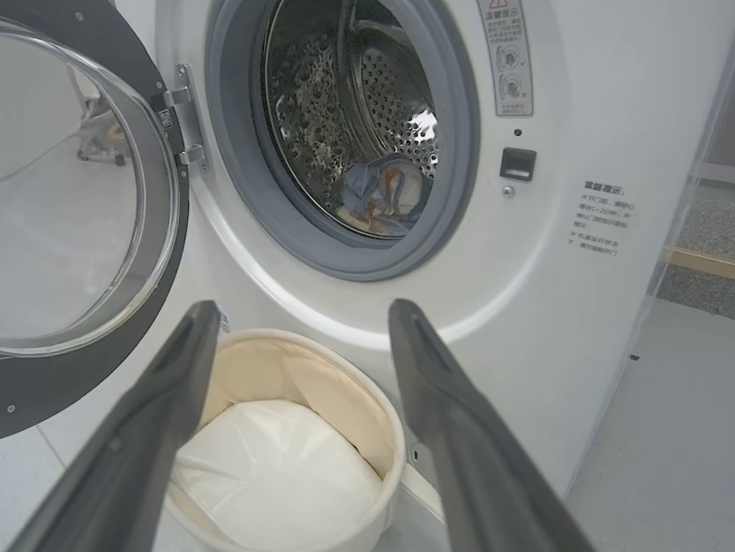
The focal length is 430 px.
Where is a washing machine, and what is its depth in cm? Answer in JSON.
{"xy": [407, 123], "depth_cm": 66.1}
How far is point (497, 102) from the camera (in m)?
0.297
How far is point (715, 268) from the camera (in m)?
0.745
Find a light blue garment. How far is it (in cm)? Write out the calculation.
Position in the image: (375, 189)
Edges: (368, 222), (401, 155)
Size in the image = sqrt((401 - 368)**2 + (222 - 155)**2) = 75 px
Real size ~ 10.5 cm
Depth = focal length * real size / size in the image = 430 * 10.5 / 75 = 60.2 cm
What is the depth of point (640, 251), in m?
0.262
